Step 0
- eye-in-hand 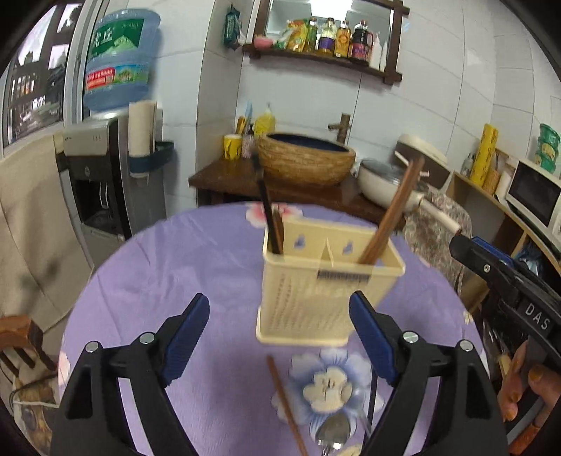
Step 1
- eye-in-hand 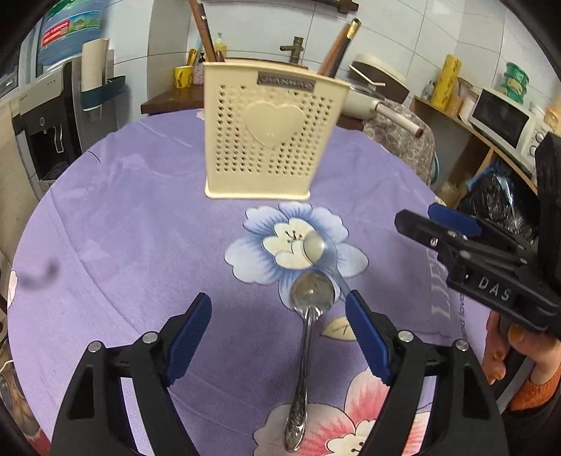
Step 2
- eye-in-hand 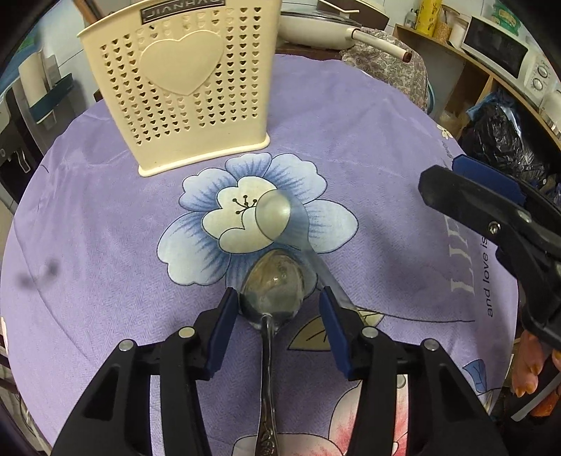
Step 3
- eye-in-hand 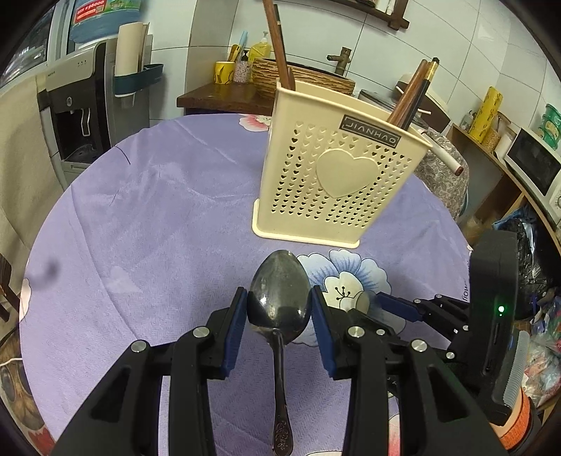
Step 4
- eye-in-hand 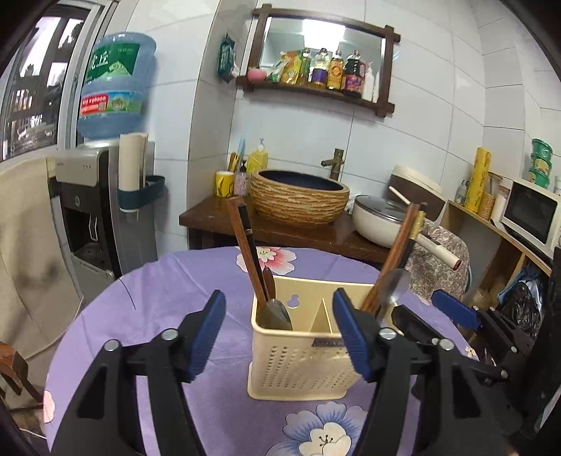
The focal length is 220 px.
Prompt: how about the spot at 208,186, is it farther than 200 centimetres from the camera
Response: Nope.

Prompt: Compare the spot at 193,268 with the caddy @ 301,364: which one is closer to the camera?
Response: caddy @ 301,364

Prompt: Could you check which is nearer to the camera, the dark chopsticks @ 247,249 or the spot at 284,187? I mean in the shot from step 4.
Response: dark chopsticks @ 247,249

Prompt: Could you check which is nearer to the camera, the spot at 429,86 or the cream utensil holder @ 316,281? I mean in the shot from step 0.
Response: cream utensil holder @ 316,281

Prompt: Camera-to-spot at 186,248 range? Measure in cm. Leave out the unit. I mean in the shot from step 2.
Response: 14.0

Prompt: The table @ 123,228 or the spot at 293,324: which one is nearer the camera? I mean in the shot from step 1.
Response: spot at 293,324

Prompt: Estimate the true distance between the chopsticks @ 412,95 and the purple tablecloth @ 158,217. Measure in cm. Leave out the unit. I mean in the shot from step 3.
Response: 31.7

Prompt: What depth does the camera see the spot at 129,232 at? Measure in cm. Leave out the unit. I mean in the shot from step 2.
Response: 14.2

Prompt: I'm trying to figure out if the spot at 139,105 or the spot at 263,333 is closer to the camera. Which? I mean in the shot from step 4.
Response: spot at 263,333

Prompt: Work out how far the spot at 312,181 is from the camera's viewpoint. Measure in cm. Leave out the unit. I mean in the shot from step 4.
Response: 96.5

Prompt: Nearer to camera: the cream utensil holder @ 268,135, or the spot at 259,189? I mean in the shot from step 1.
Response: cream utensil holder @ 268,135

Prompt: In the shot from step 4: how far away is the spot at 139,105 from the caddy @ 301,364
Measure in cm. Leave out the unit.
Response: 85.1

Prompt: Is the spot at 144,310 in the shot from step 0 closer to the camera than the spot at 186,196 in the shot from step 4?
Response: Yep.

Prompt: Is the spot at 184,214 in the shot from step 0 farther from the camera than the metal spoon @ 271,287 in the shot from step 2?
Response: Yep.

